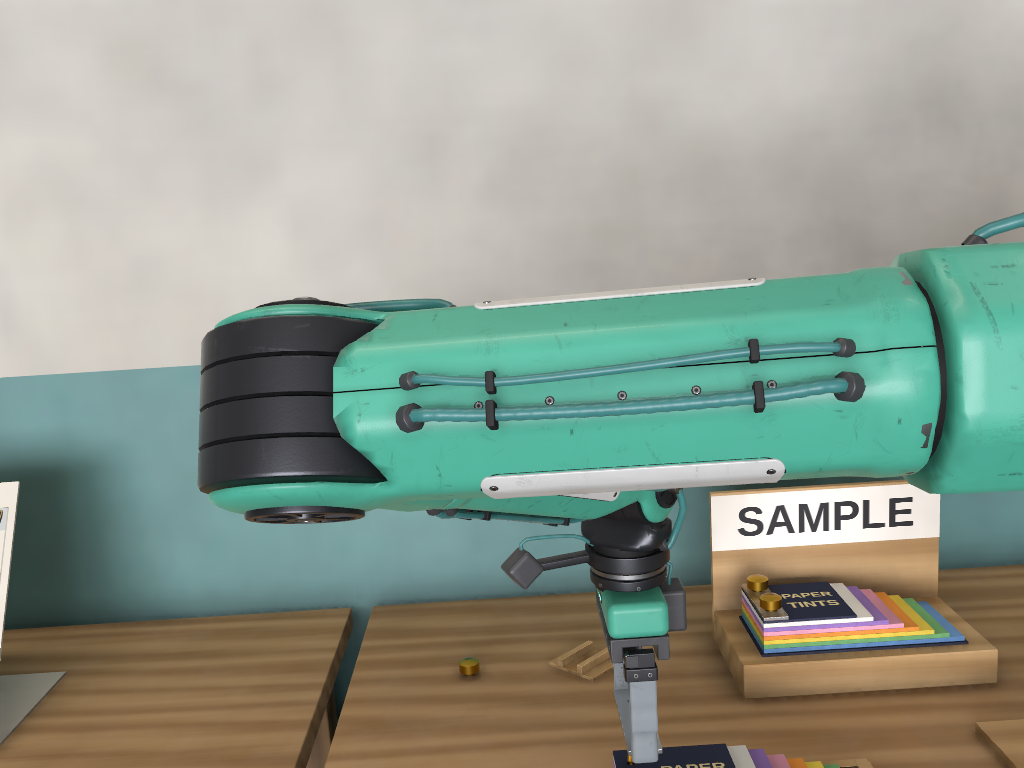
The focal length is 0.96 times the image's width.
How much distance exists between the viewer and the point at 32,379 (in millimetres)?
1344

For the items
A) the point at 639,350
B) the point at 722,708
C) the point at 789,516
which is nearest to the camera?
the point at 639,350

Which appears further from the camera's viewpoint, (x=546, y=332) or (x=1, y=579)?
(x=1, y=579)

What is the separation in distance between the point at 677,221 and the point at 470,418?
37.63 inches

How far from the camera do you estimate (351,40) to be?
1.27 m

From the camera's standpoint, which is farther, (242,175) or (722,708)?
(242,175)

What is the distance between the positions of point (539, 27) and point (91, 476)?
2.833 ft

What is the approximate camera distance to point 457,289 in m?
1.33

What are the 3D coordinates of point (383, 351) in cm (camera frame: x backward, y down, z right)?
(-44.6, -1.5, -5.8)

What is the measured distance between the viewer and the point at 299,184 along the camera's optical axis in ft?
4.28

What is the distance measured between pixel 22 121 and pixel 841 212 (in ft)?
3.57

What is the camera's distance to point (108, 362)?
1.34m

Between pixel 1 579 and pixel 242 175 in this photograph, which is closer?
pixel 1 579

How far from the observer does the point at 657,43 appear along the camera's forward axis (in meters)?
1.28

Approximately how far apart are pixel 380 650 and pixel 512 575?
0.54m

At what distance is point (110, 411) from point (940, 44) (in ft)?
3.99

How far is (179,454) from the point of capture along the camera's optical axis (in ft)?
4.48

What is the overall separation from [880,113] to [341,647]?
1004mm

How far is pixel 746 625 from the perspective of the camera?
1165 millimetres

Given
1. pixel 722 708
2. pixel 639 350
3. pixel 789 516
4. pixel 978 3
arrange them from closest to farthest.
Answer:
pixel 639 350
pixel 722 708
pixel 789 516
pixel 978 3

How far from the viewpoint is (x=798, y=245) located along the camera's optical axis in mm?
1329

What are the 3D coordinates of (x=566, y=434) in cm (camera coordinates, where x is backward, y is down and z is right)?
(-43.1, 2.2, 2.4)

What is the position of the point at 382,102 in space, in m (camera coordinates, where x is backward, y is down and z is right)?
(-1.286, -0.369, -0.170)
